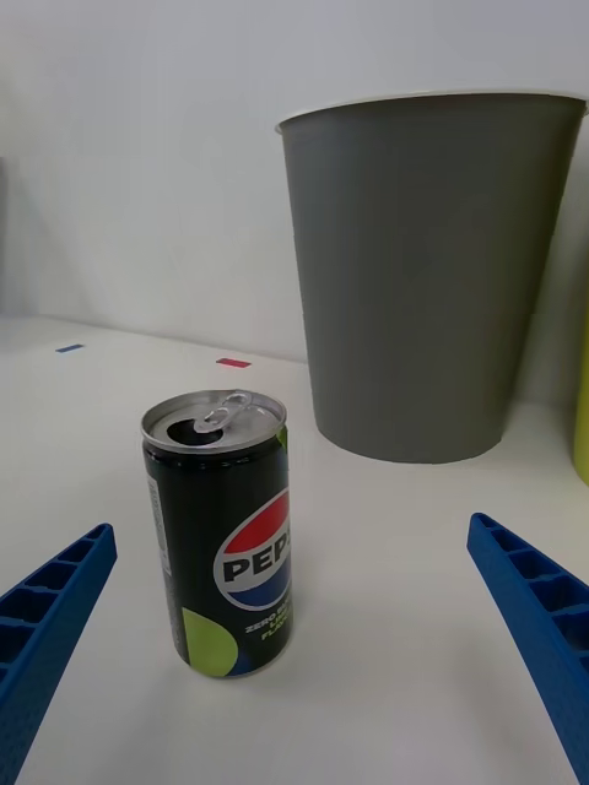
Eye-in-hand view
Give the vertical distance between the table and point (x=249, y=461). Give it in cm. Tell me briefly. Its height is 9.6 centimetres.
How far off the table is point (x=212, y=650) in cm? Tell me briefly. It's 1.7 centimetres up.
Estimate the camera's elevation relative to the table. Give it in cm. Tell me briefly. It's 17.2 centimetres up.
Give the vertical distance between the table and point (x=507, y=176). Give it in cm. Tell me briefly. It's 18.6 centimetres up.
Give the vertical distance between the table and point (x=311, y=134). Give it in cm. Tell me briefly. Its height is 21.3 centimetres.
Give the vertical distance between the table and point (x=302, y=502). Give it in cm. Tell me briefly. It's 0.0 centimetres up.
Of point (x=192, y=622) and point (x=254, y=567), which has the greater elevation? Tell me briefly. Point (x=254, y=567) is higher.
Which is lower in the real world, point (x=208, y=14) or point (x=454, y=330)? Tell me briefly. It's point (x=454, y=330).
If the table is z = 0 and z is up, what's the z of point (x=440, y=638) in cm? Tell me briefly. It's 0.0 centimetres up.
